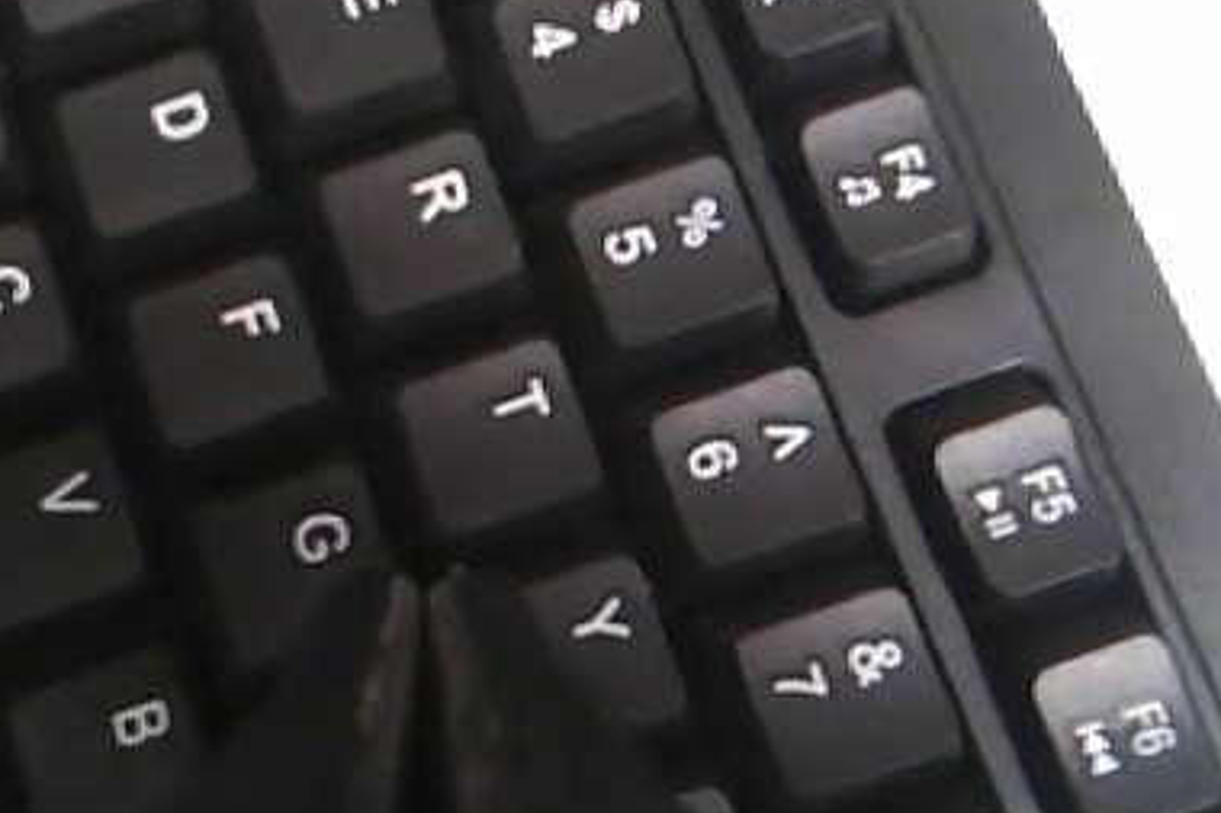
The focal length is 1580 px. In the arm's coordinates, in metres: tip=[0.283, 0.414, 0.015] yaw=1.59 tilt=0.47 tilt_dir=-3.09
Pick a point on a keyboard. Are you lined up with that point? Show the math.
Keyboard: at (181, 139)
Where the gripper would land: (420, 760)
Gap right in the picture ≈ -0.021 m
Gap up in the picture ≈ 0.050 m
Picture right, in the arm's axes = (cos(yaw), sin(yaw)) = (cos(1.59), sin(1.59)) = (-0.019, 1.000)
Picture up, in the arm's axes = (-sin(yaw), cos(yaw)) = (-1.000, -0.019)
Move = gap right × picture right + gap up × picture up = -0.021 × (-0.019, 1.000) + 0.050 × (-1.000, -0.019) = (-0.050, -0.022) m
Goal = tip + move = (0.283, 0.414) + (-0.050, -0.022) = (0.233, 0.392) m
Distance to move = √((-0.050)² + (-0.022)²) = 0.055 m
Lined up (within 0.02 m)? 0.055 ≥ 0.02, so no
